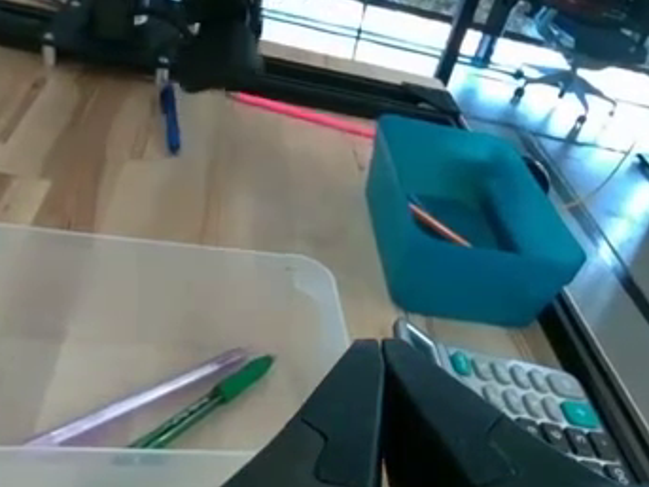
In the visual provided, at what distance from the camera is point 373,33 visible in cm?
343.1

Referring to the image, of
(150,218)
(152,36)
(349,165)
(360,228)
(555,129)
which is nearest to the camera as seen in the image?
(150,218)

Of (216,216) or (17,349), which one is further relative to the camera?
(216,216)

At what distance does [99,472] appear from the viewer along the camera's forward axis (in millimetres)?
227

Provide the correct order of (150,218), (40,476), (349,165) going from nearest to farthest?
(40,476), (150,218), (349,165)

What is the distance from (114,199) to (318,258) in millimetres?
155

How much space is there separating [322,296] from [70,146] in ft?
0.903

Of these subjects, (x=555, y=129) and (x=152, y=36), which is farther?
(x=555, y=129)

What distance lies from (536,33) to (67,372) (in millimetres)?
3668

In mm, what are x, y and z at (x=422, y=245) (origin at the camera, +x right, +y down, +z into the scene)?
(64, 1, 399)

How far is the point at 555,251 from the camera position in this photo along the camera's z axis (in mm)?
448

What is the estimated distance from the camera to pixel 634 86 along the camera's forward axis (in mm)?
3658

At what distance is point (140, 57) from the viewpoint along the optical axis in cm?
61.2

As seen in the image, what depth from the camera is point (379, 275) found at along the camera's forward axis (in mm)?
456

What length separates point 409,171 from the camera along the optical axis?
557 millimetres

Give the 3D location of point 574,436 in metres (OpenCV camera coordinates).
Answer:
(0.140, 0.108, 0.340)

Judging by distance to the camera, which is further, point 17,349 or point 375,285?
point 375,285

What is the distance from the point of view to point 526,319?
1.443 ft

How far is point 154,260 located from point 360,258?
0.190 meters

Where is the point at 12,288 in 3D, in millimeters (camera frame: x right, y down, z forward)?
(-159, 23, 311)

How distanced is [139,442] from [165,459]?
0.069 metres

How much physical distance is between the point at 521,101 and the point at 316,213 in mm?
3439

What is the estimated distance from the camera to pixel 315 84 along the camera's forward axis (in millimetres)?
687
